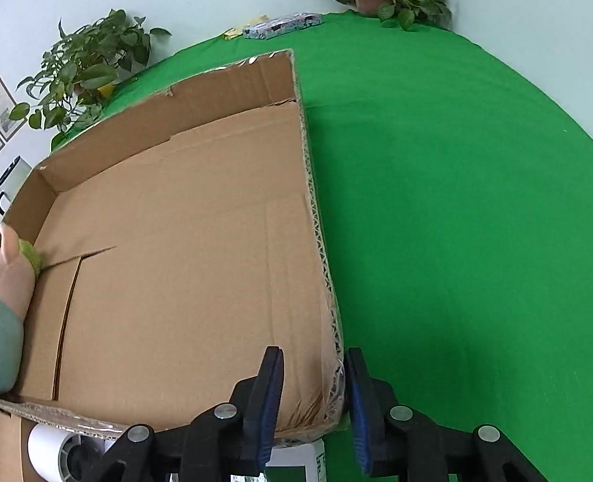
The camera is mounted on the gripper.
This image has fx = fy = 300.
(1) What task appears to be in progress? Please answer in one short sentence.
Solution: A person's hand appears to be placing a green item into, or removing it from, an open box while the gripper is at the box's edge.
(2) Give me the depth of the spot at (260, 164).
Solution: 28.2 centimeters
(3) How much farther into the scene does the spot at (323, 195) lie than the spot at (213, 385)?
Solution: 8.2 centimeters
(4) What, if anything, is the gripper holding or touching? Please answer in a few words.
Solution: The edge of a cardboard box.
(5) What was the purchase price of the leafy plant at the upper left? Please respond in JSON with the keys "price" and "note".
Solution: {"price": null, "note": "The price cannot be determined from the photo."}
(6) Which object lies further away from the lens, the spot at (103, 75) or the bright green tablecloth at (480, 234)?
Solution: The spot at (103, 75)
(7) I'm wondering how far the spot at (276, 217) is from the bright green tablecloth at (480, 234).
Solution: 16.7 centimeters
